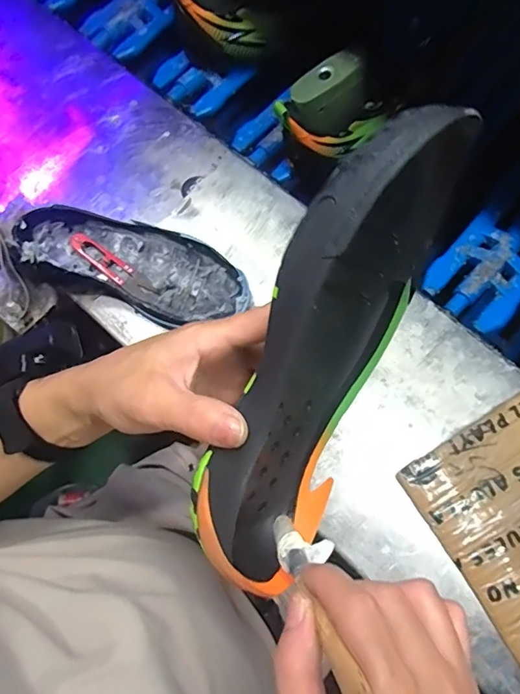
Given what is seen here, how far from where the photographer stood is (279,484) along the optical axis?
312 mm

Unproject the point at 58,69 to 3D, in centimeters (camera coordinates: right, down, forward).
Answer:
(-24.7, -33.9, 58.7)

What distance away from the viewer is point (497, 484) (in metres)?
0.414

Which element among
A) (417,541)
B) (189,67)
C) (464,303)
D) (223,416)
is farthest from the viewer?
(189,67)

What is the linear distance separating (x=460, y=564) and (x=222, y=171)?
45.1 cm

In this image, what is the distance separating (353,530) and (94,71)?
59.3 centimetres

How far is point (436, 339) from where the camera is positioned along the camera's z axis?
1.514ft

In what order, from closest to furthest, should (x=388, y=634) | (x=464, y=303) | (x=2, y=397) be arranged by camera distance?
(x=388, y=634), (x=2, y=397), (x=464, y=303)

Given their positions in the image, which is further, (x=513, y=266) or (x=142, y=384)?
(x=513, y=266)

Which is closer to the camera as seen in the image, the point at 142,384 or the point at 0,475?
the point at 142,384

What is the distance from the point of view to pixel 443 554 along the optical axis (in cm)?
40.8

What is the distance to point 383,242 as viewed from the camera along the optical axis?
0.279m

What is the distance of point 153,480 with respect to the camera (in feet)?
1.778

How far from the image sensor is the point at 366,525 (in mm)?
422

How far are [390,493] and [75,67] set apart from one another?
1.981ft

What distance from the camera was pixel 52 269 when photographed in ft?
1.523

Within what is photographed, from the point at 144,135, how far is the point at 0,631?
1.623 feet

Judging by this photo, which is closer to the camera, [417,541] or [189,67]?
[417,541]

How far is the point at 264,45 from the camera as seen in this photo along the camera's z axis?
1.931ft

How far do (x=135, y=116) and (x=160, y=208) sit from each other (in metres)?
0.127

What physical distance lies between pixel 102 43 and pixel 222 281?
16.24 inches

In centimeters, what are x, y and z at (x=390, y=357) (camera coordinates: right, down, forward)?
(12.3, 1.0, 45.5)

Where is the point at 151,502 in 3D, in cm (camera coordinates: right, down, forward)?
(-11.9, 17.0, 52.5)
